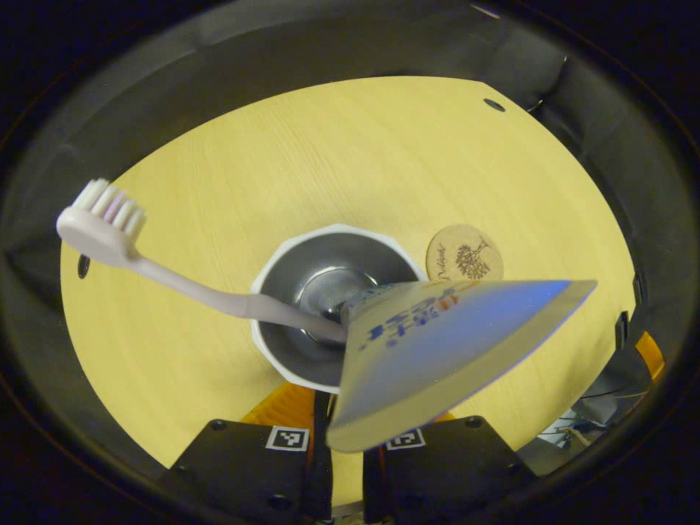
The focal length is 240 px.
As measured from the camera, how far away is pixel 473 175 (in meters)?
0.273

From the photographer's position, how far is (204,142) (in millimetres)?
274

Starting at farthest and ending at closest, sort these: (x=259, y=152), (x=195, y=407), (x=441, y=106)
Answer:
(x=441, y=106) > (x=259, y=152) > (x=195, y=407)

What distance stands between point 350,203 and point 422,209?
0.083m

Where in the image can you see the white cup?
(290, 291)

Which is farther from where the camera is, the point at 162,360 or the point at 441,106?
the point at 441,106

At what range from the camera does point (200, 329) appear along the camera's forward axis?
204 millimetres

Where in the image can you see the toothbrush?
(180,281)

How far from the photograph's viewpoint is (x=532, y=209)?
26.5 cm

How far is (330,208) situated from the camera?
24.7 centimetres

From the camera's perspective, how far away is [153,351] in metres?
0.189

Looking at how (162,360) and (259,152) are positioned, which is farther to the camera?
(259,152)

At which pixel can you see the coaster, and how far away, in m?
[464,253], 0.241 m

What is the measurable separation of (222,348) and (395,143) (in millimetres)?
357

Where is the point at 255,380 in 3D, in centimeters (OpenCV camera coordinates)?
(-9.5, 13.6, 19.5)

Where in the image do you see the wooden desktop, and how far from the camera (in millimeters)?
(325, 160), 265 millimeters

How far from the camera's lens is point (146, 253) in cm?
22.3

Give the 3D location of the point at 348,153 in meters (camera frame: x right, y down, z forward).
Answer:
(0.000, -0.159, 0.270)

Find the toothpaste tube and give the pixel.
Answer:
[449,350]

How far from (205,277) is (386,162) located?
265 mm

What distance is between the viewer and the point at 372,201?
0.828 feet

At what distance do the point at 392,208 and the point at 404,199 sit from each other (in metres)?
0.022
